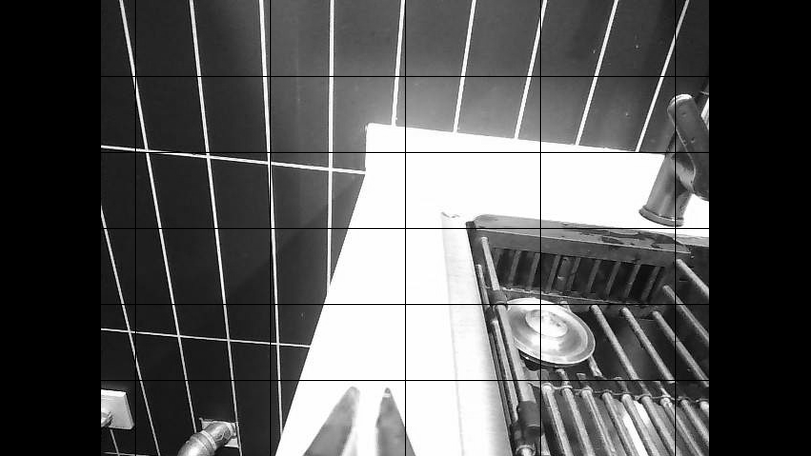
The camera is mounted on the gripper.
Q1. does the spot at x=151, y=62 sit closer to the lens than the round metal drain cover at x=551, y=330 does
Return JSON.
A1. {"estimate": false}

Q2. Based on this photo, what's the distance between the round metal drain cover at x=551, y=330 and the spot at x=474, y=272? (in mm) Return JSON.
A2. {"estimate_mm": 95}

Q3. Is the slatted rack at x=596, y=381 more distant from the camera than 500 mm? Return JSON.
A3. {"estimate": false}

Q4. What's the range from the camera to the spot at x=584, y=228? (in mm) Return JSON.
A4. {"estimate_mm": 439}

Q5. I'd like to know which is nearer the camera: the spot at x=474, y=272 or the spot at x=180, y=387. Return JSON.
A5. {"estimate": "spot at x=474, y=272"}

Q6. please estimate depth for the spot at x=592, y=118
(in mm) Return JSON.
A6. {"estimate_mm": 526}

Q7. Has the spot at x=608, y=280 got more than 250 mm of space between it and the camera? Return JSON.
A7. {"estimate": true}

